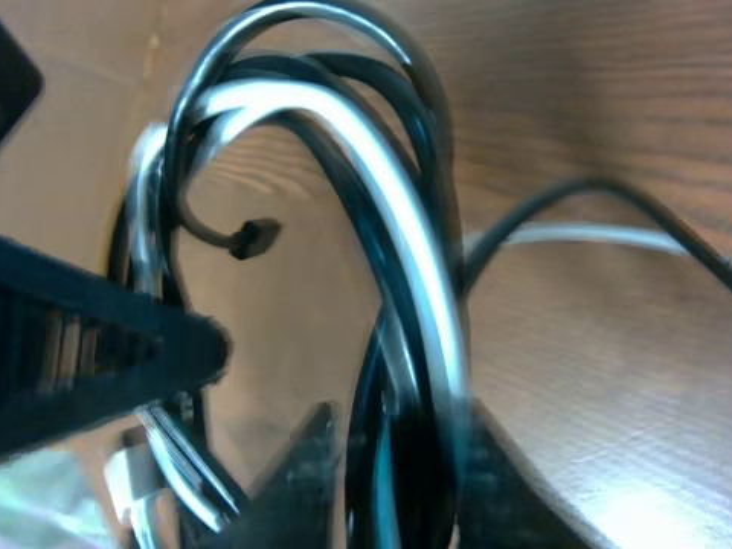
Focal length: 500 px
Between point 664,444 and point 490,461, the one that comes first in depth is point 490,461.
Between point 711,205 and point 507,138, the greater distance from the camera belongs to point 507,138.
Comparing point 705,235 with point 603,209, the nearer to the camera is point 705,235.
Going straight from point 714,122 to point 711,205 covers 0.04 m.
In this image, the depth of point 714,122 is roughly 0.21 m.
The distance from point 603,209 to point 490,461 is 0.20 m.
